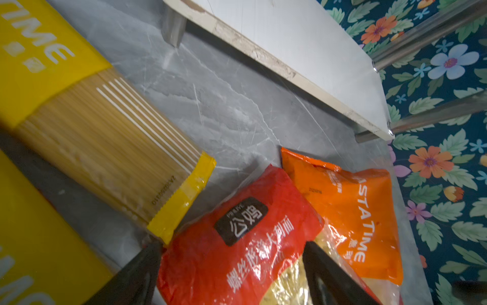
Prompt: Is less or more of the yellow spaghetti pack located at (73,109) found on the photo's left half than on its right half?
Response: More.

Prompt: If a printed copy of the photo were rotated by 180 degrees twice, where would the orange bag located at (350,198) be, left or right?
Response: Right.

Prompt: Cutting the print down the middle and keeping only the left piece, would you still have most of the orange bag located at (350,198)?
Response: No.

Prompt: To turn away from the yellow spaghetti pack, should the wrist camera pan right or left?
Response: Right.

